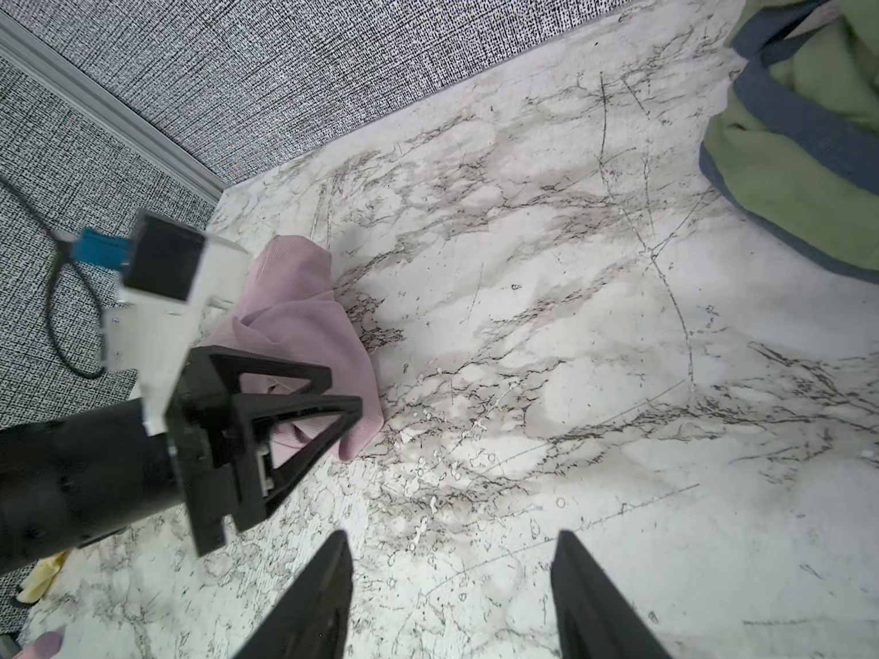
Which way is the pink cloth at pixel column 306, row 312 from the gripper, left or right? left
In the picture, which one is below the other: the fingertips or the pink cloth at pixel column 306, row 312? the fingertips
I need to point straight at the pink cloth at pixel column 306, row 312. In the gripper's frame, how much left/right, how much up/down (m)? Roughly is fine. left by 0.13 meters; down by 0.06 meters
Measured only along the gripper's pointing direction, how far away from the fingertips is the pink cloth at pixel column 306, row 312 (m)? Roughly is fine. 0.26 meters
